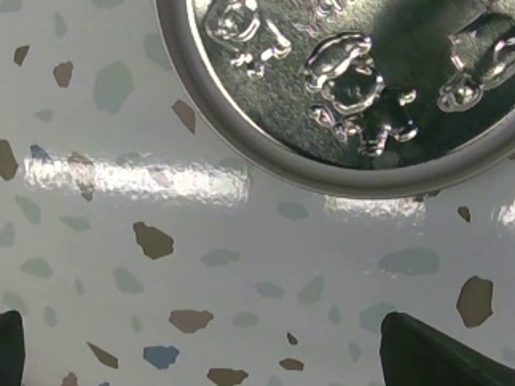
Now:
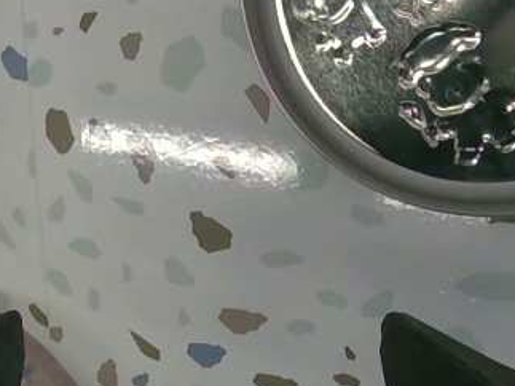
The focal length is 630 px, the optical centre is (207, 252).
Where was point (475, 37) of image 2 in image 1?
[366, 42]
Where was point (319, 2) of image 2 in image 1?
[229, 22]
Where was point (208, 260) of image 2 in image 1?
[153, 267]
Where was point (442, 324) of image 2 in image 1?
[370, 302]
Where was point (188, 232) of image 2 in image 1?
[133, 242]
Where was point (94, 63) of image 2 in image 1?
[31, 92]
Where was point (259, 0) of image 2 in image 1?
[175, 24]
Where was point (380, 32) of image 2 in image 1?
[285, 45]
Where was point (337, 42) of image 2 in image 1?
[248, 56]
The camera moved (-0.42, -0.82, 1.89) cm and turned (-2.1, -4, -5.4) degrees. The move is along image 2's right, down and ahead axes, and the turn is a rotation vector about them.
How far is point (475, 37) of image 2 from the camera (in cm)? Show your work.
In image 1: (366, 42)
Lens distortion: small
Corrected for the turn = (366, 42) rotated by (2.1, 4, 5.4) degrees = (437, 30)
Parallax in x = 437 - 475 = -38 px
Pixels from centre = 437 - 207 = 230 px
Depth = (focal length * move right - pixels from centre * move ahead) / parallax = (630 * (-0.42) - 230 * 1.89) / (-38) = (-264.6 - 434.7) / (-38) = -699.3 / (-38) = 18.4 cm
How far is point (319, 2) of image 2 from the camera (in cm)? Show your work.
In image 1: (229, 22)
Lens distortion: small
Corrected for the turn = (229, 22) rotated by (2.1, 4, 5.4) degrees = (297, -1)
Parallax in x = 297 - 319 = -22 px
Pixels from centre = 297 - 207 = 90 px
Depth = (focal length * move right - pixels from centre * move ahead) / parallax = (630 * (-0.42) - 90 * 1.89) / (-22) = (-264.6 - 170.1) / (-22) = -434.7 / (-22) = 19.8 cm
